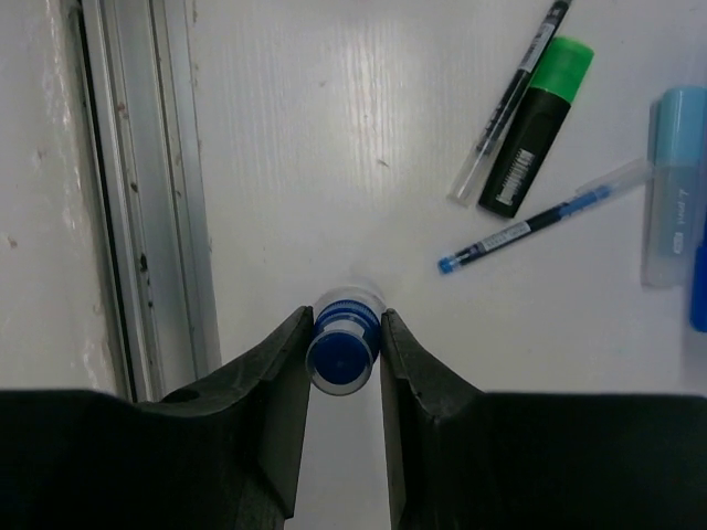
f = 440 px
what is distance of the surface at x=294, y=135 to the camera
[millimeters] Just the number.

258

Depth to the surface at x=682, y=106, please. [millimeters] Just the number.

249

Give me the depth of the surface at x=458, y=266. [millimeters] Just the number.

265

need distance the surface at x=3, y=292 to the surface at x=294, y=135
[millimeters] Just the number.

198

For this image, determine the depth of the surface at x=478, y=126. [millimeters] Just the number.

261

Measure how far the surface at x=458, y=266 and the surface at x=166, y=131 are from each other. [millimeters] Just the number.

194

